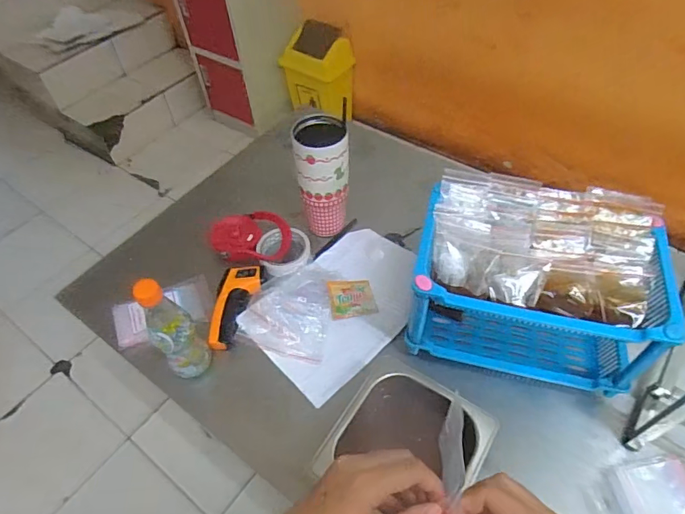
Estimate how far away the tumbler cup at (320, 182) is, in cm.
79.9
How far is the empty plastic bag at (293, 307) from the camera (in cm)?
75.8
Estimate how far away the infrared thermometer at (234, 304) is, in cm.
75.8
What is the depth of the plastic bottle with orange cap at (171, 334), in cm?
63.4
